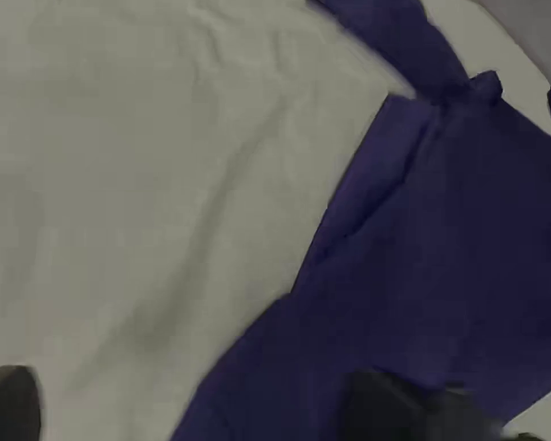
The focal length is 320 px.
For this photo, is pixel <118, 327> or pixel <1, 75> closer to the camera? pixel <118, 327>
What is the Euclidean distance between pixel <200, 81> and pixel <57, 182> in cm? 15.3 cm
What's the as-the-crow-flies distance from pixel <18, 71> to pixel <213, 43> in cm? 21.1 cm
